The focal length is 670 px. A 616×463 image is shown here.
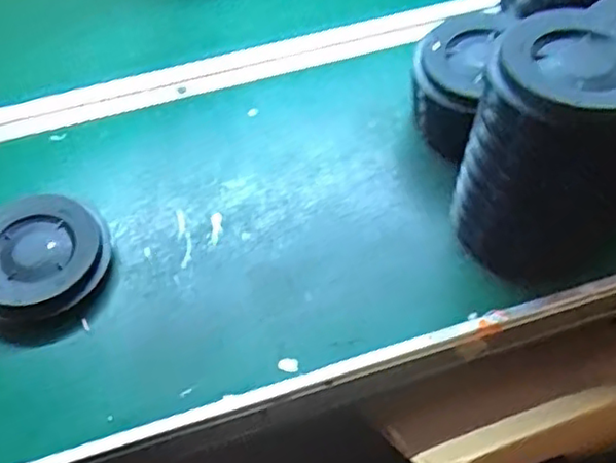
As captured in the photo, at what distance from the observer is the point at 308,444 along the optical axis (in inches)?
26.06

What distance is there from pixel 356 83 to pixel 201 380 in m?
0.364

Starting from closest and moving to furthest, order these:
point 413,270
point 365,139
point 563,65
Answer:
point 563,65 → point 413,270 → point 365,139

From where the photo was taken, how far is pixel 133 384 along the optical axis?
513 millimetres

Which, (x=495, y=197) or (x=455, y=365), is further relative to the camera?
(x=455, y=365)

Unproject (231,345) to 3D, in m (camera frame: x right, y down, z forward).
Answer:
(-0.060, 0.089, 0.529)

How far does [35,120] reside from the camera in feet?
2.169

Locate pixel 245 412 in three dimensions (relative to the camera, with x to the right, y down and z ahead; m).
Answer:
(-0.048, 0.137, 0.511)

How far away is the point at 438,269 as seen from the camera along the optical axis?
0.588m

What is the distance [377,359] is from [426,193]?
174 mm

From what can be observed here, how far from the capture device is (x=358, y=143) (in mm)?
657

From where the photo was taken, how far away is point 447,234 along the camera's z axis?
60.9 centimetres

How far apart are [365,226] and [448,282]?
0.283 ft

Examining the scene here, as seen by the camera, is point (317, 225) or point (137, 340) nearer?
point (137, 340)

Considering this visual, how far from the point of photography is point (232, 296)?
1.821 feet

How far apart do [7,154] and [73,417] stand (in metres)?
0.270

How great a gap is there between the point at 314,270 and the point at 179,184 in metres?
0.153

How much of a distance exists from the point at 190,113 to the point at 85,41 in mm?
657

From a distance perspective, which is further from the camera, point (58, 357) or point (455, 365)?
point (455, 365)

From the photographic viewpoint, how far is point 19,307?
0.526 meters

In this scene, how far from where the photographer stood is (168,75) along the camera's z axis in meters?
0.691

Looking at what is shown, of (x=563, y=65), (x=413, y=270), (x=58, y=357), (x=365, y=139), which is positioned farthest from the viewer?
(x=365, y=139)

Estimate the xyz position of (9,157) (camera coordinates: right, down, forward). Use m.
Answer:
(-0.283, -0.070, 0.623)
